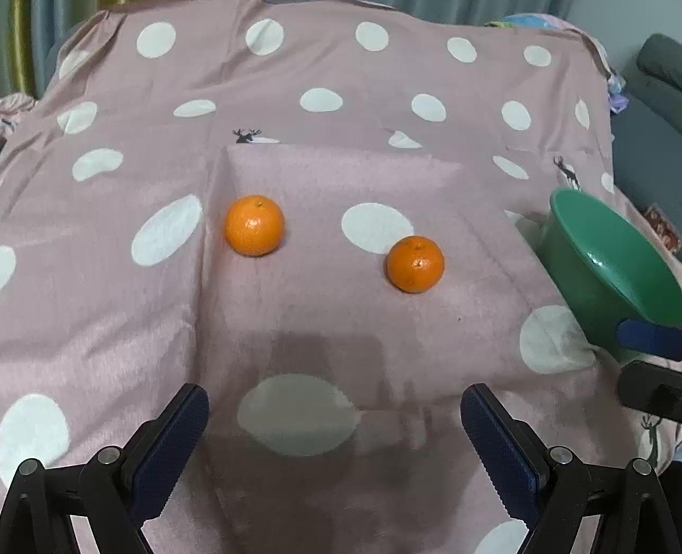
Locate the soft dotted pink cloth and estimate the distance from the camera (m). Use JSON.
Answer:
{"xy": [73, 328], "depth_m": 0.167}

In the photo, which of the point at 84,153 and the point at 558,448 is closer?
the point at 558,448

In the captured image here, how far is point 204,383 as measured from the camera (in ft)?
0.53

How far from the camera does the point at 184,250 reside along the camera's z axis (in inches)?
8.00

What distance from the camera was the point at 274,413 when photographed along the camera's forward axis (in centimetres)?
15.9

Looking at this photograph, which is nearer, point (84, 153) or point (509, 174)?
point (84, 153)

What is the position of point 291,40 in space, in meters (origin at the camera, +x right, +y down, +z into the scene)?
(-0.085, -0.417, 0.463)

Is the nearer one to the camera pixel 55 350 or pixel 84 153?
pixel 55 350

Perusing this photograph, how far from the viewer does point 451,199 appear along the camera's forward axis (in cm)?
33.2

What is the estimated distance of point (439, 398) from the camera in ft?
0.63

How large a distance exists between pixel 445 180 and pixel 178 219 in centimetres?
28.1

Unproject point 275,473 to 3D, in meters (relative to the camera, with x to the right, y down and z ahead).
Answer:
(-0.029, 0.087, 0.124)

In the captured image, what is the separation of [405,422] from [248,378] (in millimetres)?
93

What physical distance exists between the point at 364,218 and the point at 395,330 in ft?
0.41

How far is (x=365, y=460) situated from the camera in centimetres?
13.3

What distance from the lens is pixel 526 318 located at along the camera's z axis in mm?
229

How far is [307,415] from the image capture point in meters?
0.17

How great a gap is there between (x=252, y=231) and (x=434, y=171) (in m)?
0.23
